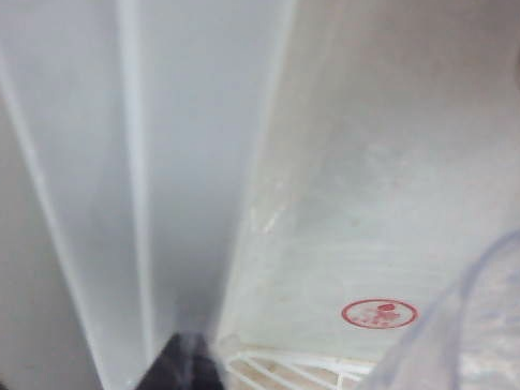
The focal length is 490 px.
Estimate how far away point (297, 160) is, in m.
0.12
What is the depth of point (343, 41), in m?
0.09
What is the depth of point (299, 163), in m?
0.12
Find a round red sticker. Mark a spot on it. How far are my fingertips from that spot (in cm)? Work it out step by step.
Where the fingertips would meet: pixel (184, 346), depth ≈ 9.5 cm
Round red sticker: pixel (380, 313), depth ≈ 17.2 cm
Ahead = object depth - fingertip depth = 17.2 - 9.5 = 7.7 cm
Right of the fingertips ≈ 6.1 cm
Down from the fingertips ≈ 1.9 cm
Distance = sqrt(ahead^2 + right^2 + down^2) = sqrt(7.7^2 + 6.1^2 + 1.9^2) = 10.0 cm
